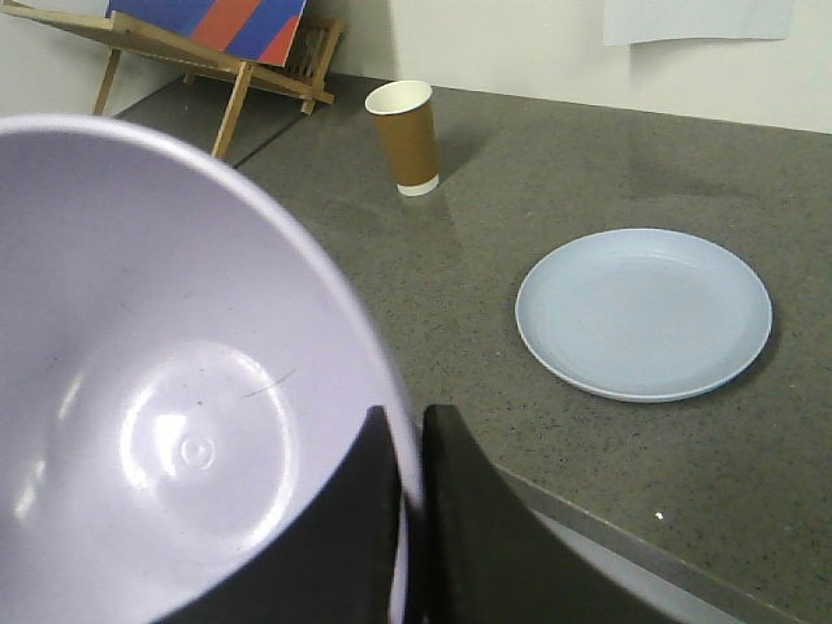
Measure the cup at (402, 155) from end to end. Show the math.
Real size ≈ 14.8 cm
Opposite edges: (397, 82), (406, 195)
Size in the image = √((406 - 397)² + (195 - 82)²) = 113 px
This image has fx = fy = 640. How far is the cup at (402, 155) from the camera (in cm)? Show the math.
Distance = focal length · real size / size in the image = 640 · 14.8 / 113 = 83.8 cm
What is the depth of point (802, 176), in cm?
73.9
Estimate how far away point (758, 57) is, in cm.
78.6
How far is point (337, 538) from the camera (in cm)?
7.3
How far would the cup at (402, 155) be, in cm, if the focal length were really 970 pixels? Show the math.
Distance = focal length · real size / size in the image = 970 · 14.8 / 113 = 127.0 cm
